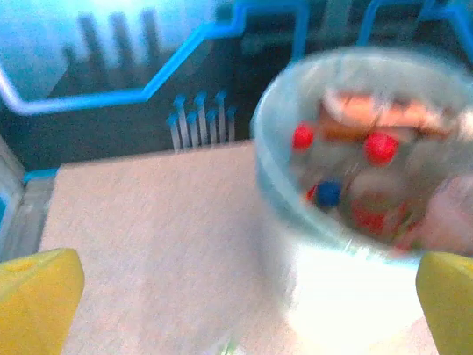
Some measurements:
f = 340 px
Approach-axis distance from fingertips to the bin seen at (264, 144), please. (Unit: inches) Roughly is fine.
8 inches.
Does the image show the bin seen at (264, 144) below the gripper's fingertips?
No.
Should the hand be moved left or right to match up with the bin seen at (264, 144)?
Right.
